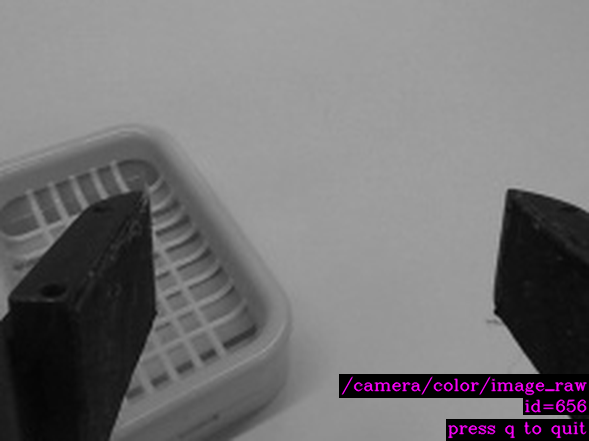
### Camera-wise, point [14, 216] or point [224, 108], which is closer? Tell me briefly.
Between point [224, 108] and point [14, 216], the nearer to the camera turns out to be point [14, 216].

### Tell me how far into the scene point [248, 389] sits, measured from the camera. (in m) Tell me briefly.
Looking through the camera, point [248, 389] is about 0.182 meters away.

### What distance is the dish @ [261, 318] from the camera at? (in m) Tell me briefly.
The dish @ [261, 318] is at a depth of 0.189 meters.

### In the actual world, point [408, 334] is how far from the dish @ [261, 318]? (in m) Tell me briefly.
Measured in 3D, the distance from point [408, 334] to the dish @ [261, 318] is 0.064 meters.

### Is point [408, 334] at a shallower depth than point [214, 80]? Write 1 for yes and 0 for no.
1

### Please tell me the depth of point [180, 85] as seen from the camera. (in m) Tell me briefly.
The camera sees point [180, 85] at a depth of 0.305 meters.

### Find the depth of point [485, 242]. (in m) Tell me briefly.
Point [485, 242] appears at a camera distance of 0.256 meters.

